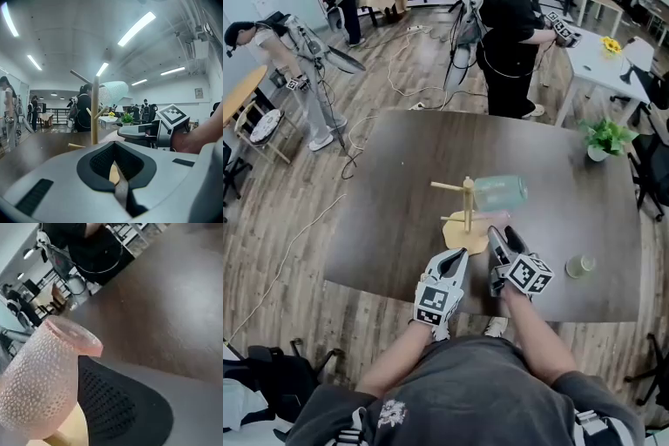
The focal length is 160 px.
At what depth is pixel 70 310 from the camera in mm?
3406

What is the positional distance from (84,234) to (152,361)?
0.878m

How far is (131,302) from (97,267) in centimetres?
71.5

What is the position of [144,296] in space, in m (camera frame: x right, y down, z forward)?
(0.079, -0.084, 0.393)

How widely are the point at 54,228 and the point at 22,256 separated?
4.996 metres

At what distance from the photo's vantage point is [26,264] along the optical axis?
15.927ft

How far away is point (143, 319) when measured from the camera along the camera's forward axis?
1.123 ft

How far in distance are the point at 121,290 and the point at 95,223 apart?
634 mm

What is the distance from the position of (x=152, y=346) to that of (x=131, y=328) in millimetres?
79

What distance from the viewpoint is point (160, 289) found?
36.8 cm

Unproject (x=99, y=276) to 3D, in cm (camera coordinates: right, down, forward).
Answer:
(-6.2, -38.3, 106.6)

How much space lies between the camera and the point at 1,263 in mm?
3519

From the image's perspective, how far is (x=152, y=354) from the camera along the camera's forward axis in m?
0.270

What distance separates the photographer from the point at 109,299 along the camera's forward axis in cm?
51.2

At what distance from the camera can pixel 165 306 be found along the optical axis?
321 mm

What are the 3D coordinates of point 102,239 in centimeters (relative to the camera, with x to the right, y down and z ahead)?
(-1.1, -60.6, 95.4)

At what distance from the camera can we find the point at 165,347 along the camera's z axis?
26.2 cm
